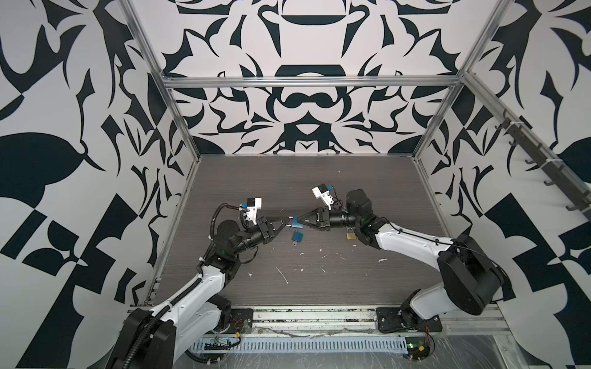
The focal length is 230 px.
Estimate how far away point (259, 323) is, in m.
0.766
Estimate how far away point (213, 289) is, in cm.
56.8
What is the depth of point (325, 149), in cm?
127.6
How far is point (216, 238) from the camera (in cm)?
59.9
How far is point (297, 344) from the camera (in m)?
0.719
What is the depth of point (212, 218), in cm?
59.2
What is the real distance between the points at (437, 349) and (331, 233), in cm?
48.0
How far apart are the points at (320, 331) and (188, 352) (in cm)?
40.7
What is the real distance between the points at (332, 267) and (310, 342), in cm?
25.1
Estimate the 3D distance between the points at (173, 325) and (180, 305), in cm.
5.2
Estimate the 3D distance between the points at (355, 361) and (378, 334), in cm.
10.5
